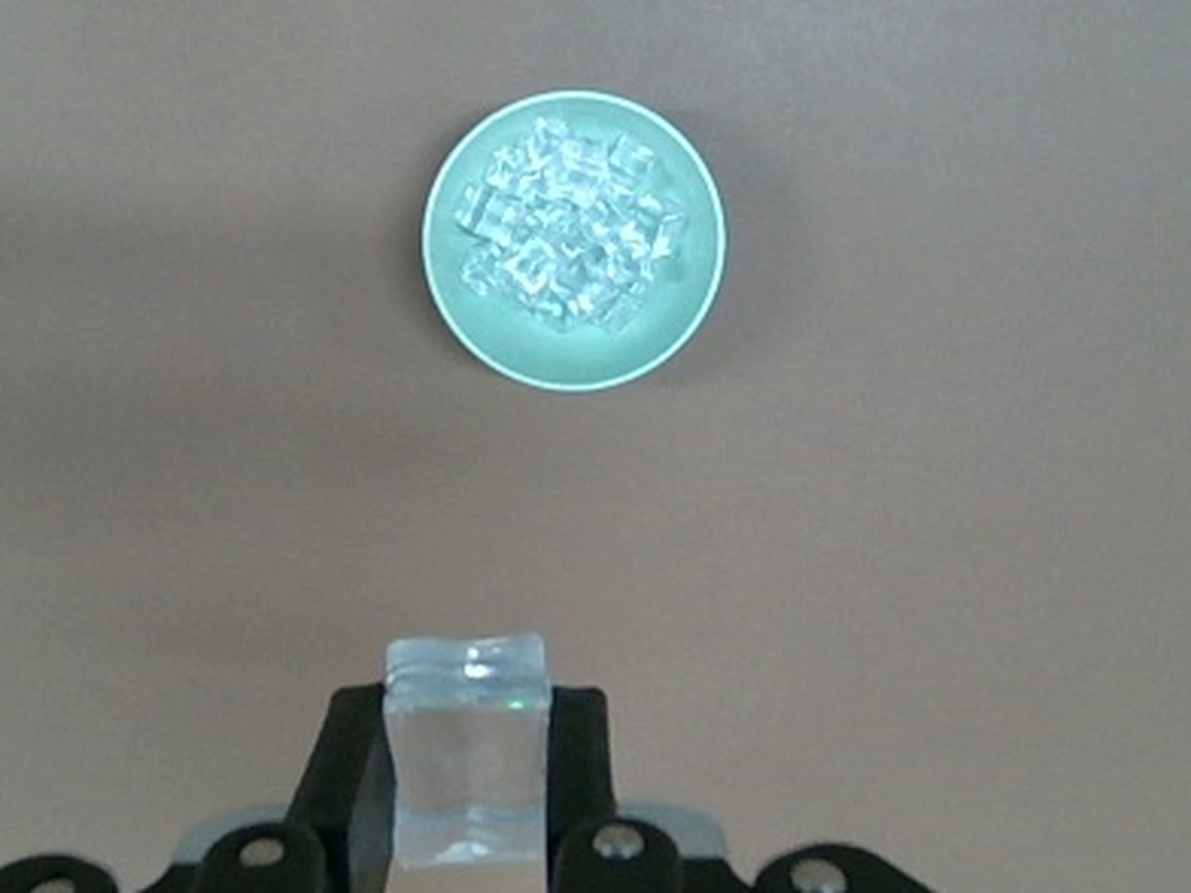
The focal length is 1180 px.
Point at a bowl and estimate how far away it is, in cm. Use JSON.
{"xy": [521, 347], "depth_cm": 55.5}
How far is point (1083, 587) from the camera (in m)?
0.606
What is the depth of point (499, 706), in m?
0.150
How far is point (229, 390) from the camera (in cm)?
59.4
